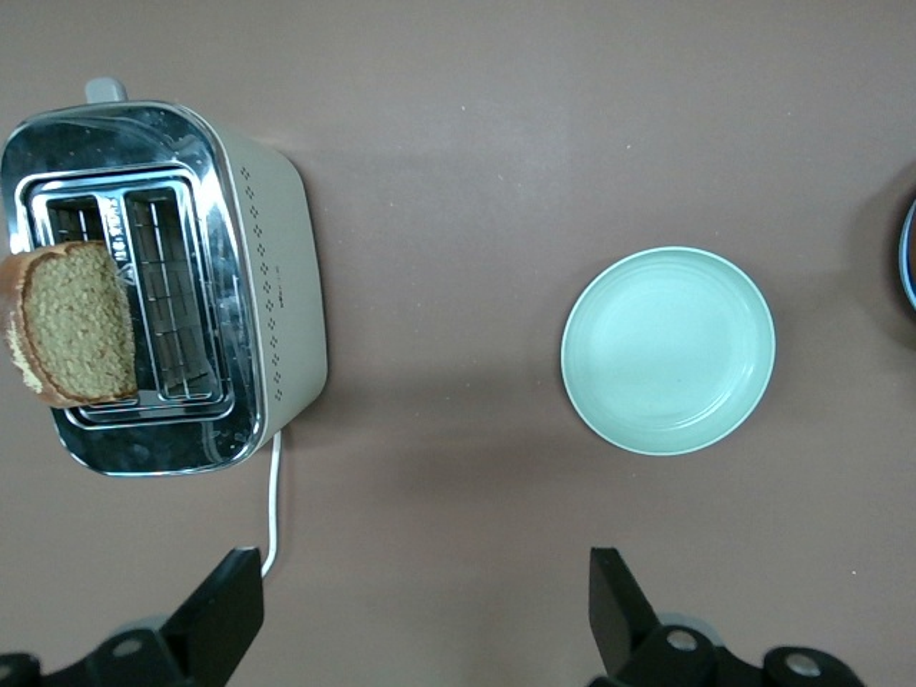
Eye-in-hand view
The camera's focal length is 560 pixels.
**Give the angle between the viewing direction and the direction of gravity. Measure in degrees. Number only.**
10

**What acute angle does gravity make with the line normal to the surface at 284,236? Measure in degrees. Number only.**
90

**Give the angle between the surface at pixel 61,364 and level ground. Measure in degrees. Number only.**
81

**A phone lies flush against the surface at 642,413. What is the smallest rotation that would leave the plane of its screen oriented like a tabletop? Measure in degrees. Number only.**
7

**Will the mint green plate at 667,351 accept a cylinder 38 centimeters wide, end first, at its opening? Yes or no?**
No

